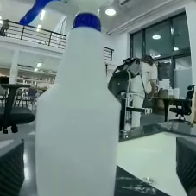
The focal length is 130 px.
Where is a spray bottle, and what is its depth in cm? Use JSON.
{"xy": [77, 144], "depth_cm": 9.5}
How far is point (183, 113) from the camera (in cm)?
311.6
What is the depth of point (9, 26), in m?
4.512
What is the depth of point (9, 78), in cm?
433.8
